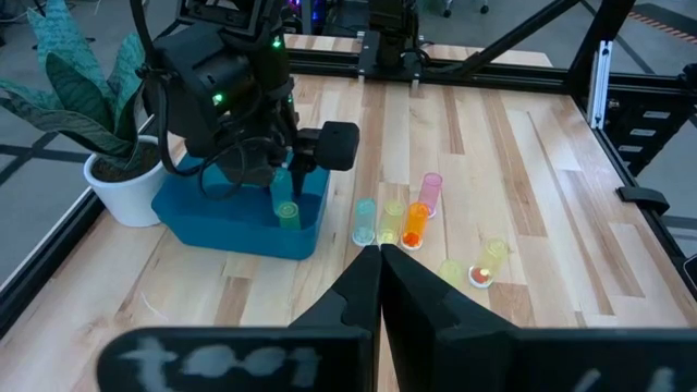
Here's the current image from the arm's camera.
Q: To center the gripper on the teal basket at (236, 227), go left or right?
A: left
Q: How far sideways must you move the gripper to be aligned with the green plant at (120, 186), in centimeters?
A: left by 27.1 cm
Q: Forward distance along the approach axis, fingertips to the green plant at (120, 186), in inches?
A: 10.9 in
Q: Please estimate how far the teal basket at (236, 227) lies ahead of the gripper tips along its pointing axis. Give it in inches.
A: 9.7 in
